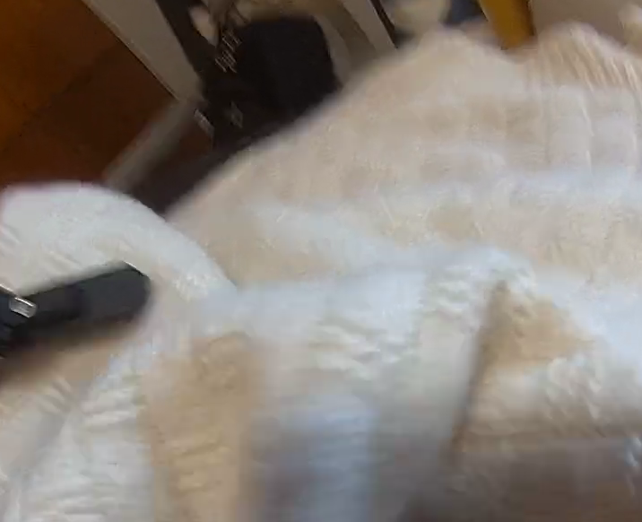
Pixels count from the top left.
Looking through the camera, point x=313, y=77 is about 740 millimeters away.
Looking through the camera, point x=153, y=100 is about 1531 millimeters away.
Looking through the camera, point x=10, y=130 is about 1188 millimeters away.
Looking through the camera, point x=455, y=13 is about 675 millimeters away.
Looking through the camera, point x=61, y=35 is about 1311 millimeters away.
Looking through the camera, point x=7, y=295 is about 138 millimeters away.
